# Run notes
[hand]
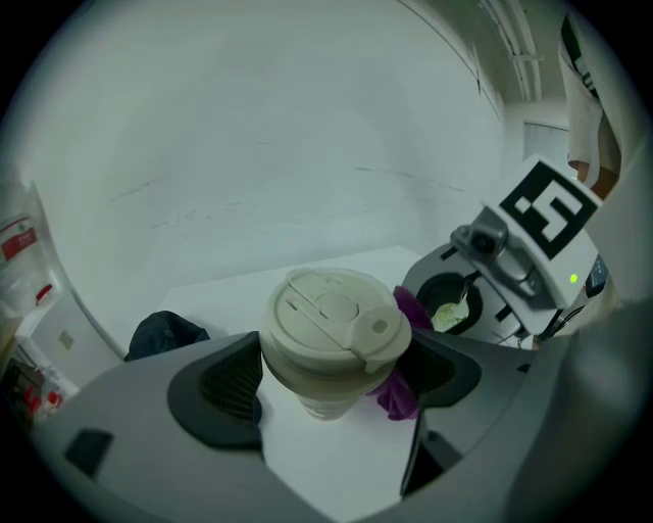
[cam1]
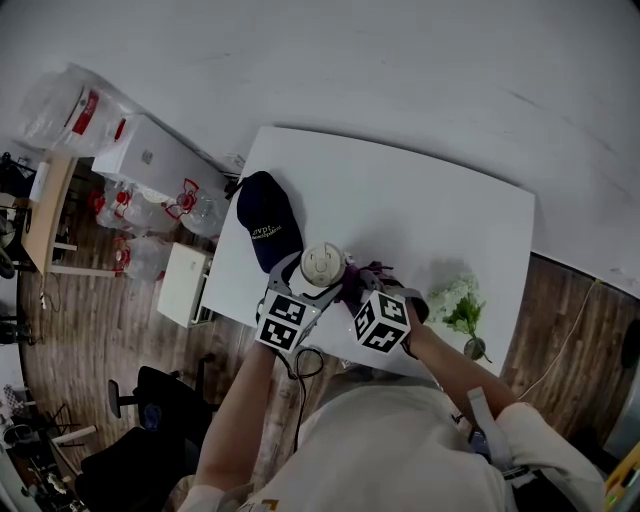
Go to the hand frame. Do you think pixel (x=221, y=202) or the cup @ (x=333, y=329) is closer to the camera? cup @ (x=333, y=329)
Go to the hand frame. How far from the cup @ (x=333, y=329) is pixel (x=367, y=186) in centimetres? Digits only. 55.5
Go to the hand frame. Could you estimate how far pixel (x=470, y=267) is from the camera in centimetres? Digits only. 10.1
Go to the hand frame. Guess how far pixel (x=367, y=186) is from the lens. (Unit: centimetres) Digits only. 52.4
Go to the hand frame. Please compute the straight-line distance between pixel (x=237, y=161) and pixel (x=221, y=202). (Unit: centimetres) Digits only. 11.8
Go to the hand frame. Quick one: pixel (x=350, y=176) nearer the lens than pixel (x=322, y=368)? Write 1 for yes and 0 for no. 0
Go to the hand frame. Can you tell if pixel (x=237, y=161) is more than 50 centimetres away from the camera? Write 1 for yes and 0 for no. 0
